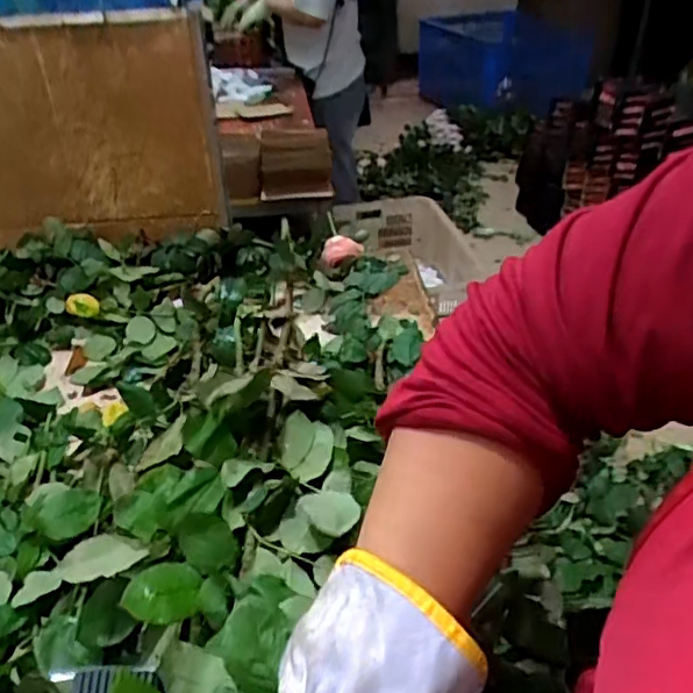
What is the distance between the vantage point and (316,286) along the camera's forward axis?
0.955 m

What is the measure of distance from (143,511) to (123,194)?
0.657 metres

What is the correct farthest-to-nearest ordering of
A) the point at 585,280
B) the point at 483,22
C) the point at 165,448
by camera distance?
the point at 483,22, the point at 165,448, the point at 585,280

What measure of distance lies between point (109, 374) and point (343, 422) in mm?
394

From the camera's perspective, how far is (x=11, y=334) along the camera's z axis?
2.848 feet

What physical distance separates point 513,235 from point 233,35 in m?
1.270

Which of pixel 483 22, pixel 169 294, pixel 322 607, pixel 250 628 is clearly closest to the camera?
pixel 322 607

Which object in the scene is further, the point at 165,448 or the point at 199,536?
the point at 165,448

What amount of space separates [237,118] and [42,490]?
3.881 feet

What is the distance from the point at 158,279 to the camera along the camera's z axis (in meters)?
0.954

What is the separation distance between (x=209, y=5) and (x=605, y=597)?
1871 mm

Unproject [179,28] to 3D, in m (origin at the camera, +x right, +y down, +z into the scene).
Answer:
(-0.213, -0.405, 0.845)

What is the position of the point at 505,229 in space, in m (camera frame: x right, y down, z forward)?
(0.609, -0.448, 2.543)

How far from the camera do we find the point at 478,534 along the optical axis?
319 mm

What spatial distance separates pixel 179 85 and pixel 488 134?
76.97 inches

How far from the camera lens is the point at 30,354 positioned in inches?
33.83

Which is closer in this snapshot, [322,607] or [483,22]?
[322,607]

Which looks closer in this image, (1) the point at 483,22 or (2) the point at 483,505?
(2) the point at 483,505

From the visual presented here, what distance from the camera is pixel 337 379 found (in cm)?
60.5

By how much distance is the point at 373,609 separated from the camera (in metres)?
0.288

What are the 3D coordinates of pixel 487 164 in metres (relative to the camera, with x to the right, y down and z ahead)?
(0.568, -0.732, 2.668)

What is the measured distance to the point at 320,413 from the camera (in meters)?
0.555

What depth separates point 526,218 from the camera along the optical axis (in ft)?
8.294
